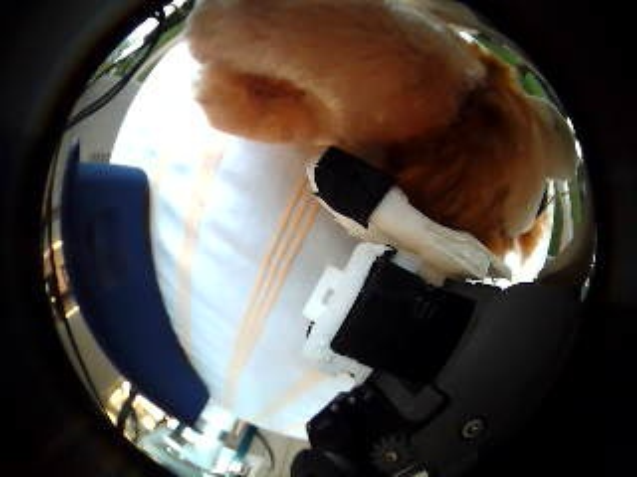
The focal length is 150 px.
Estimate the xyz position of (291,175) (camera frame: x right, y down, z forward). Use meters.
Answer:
(-0.012, -0.029, 0.070)

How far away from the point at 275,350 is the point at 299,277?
0.068m

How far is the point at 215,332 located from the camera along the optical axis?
0.099 m

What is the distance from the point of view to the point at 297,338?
0.087 metres

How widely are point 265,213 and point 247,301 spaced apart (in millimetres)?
57

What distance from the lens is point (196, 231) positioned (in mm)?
84

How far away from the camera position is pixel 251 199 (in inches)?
2.95

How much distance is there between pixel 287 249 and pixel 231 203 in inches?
1.61

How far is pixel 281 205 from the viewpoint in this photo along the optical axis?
7.3 cm

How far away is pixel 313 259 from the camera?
0.249ft

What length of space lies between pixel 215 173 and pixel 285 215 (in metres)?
0.052

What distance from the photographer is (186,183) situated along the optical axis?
0.079m

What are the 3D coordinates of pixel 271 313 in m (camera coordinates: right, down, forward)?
(-0.028, 0.049, 0.085)

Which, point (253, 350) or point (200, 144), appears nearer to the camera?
point (200, 144)

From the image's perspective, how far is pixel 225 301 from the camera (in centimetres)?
8.9

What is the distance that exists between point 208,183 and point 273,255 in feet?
0.199

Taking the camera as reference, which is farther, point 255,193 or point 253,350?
point 253,350

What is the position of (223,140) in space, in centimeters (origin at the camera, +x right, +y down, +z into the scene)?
(-5.5, -5.6, 7.1)

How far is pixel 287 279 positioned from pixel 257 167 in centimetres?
6.2

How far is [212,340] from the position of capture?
0.336ft
